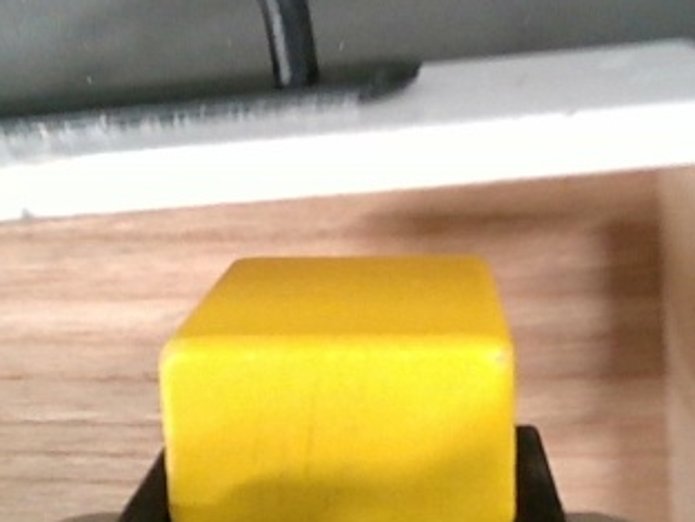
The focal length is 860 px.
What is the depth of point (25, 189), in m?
0.140
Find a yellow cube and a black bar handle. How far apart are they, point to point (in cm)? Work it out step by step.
Yellow cube: pixel (336, 387), depth: about 12.1 cm
Black bar handle: pixel (296, 65), depth: about 17.2 cm
Offset across the image: about 5.3 cm
Depth offset = 17.2 - 12.1 = 5.1 cm
Straight-line distance = sqrt(offset across the image^2 + depth offset^2) = sqrt(5.3^2 + 5.1^2) = 7.4 cm
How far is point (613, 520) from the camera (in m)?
0.122
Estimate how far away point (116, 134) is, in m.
0.149
